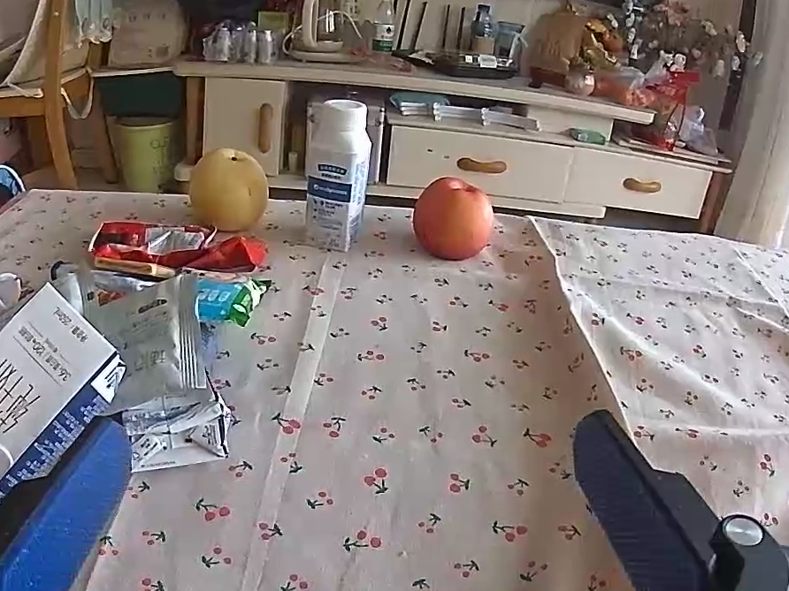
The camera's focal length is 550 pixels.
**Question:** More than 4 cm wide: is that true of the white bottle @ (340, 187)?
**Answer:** yes

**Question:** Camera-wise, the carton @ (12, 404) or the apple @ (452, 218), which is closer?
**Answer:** the carton

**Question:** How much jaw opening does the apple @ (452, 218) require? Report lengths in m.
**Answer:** 0.078 m

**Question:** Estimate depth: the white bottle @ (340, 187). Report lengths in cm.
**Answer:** 48.3 cm

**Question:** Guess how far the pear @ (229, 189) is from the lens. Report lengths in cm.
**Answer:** 50.2 cm

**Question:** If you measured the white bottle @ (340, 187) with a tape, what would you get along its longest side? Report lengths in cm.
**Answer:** 14.0 cm

